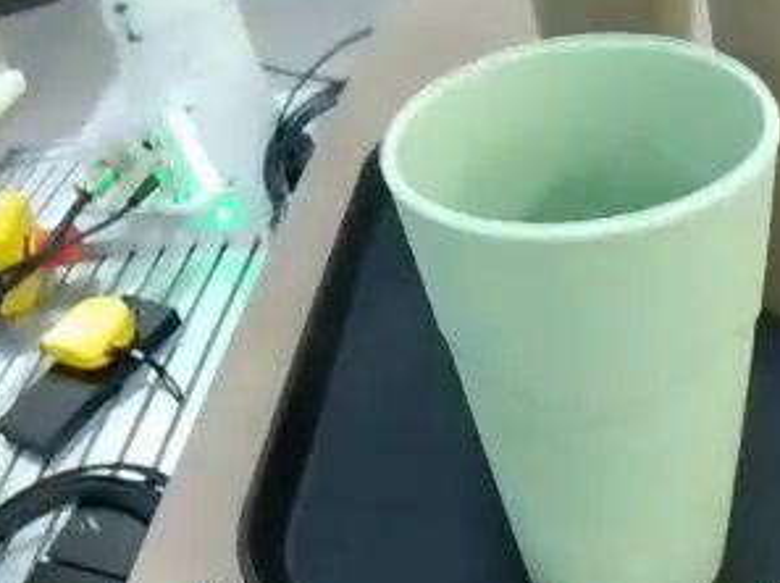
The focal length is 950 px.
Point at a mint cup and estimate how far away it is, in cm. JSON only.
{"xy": [579, 182], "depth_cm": 25.3}
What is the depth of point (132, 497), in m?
0.537
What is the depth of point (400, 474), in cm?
34.8
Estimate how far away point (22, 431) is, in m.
0.619
